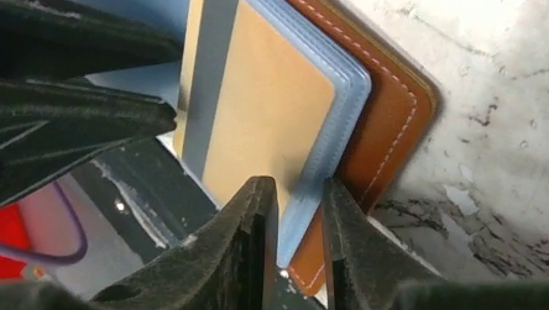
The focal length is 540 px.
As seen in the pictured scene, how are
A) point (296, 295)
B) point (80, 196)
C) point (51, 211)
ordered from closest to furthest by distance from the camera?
1. point (296, 295)
2. point (80, 196)
3. point (51, 211)

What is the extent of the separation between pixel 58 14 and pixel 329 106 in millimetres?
95

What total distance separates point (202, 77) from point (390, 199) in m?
0.069

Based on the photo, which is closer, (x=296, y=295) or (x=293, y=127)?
(x=293, y=127)

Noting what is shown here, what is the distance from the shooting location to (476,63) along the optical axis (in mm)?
102

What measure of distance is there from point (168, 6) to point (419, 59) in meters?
0.090

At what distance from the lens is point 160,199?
28.6cm

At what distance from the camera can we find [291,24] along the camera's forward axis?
0.128 meters

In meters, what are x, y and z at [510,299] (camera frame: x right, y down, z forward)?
(0.014, 0.009, 0.032)

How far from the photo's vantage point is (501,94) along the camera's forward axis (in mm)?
100

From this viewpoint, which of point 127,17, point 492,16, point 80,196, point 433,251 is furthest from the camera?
point 80,196

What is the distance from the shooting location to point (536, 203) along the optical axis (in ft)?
0.344

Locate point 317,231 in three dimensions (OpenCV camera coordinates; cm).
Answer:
(1.3, 2.3, 16.5)

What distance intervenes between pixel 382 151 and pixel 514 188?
0.107 ft

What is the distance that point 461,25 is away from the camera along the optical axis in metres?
0.100

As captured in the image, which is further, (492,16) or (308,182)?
(308,182)

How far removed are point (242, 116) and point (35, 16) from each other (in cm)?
7.2

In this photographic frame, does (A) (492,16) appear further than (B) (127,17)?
No

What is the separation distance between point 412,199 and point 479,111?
0.113ft

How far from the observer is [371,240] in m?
0.096

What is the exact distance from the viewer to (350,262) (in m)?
0.086

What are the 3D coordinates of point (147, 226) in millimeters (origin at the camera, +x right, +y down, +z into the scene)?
(-71, 40, 312)

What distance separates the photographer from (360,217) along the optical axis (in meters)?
0.107
